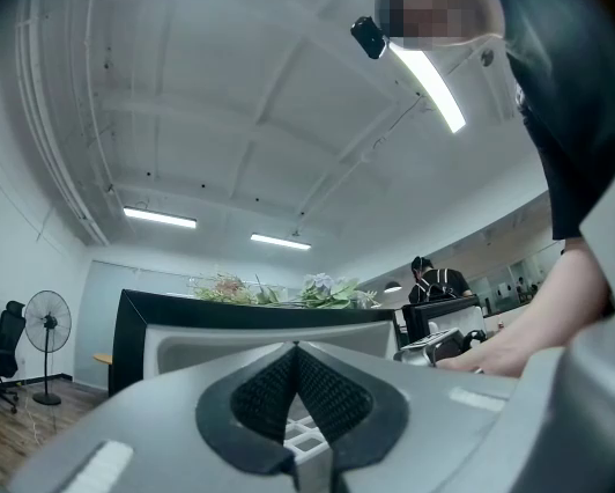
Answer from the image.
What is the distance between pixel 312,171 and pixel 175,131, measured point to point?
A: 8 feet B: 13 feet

A: 8 feet

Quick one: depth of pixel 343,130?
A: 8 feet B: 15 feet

A: 8 feet

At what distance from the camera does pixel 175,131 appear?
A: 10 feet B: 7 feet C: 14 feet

B: 7 feet

